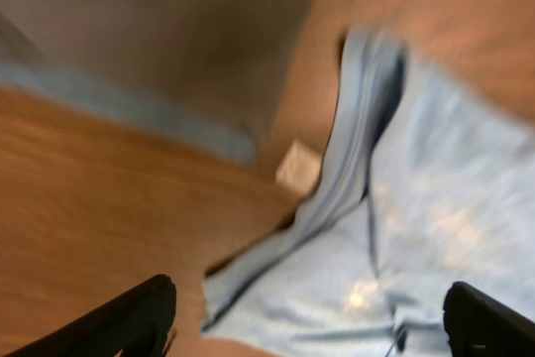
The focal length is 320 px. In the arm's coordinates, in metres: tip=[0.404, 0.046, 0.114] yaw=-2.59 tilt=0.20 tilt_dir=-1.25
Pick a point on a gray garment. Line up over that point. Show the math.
Gray garment: pixel (455, 199)
Going straight down, the gripper lands at: (302, 183)
Gap right in the image ≈ 0.103 m
Gap up in the image ≈ -0.012 m
Image right, in the arm's axes = (cos(yaw), sin(yaw)) = (cos(-2.59), sin(-2.59)) = (-0.852, -0.524)
Image up, in the arm's axes = (-sin(yaw), cos(yaw)) = (0.524, -0.852)
Move = gap right * image right + gap up * image up = 0.103 * (-0.852, -0.524) + (-0.012) * (0.524, -0.852) = (-0.094, -0.044) m
Goal = tip + move = (0.404, 0.046) + (-0.094, -0.044) = (0.310, 0.002) m
Length of the move = sqrt((-0.094)^2 + (-0.044)^2) = 0.104 m
Lined up before moving (within 0.02 m)? 0.104 >= 0.02, so no
